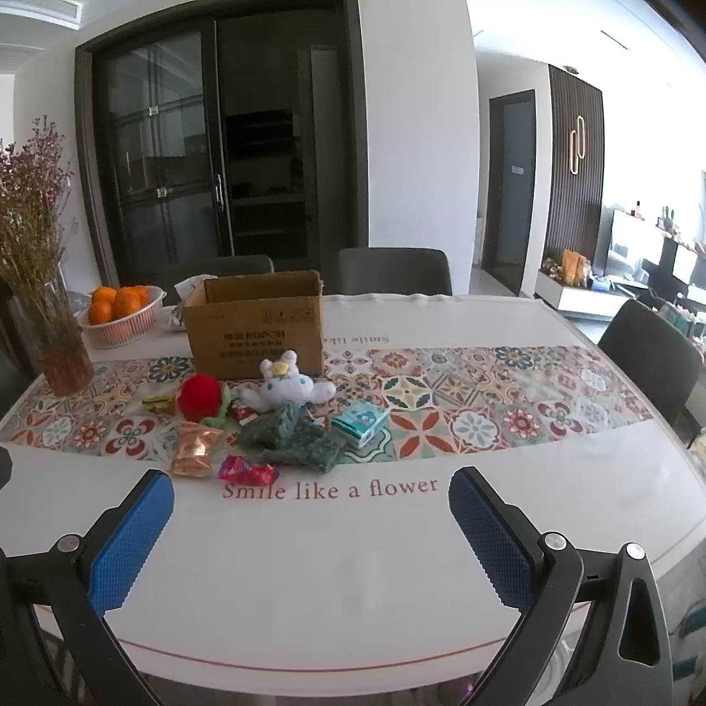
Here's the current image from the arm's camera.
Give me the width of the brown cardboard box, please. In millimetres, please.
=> 230 mm
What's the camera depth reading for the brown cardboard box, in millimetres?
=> 537 mm
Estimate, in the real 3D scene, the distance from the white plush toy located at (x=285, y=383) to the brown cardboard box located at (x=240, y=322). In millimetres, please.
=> 129 mm
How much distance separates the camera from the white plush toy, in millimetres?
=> 510 mm
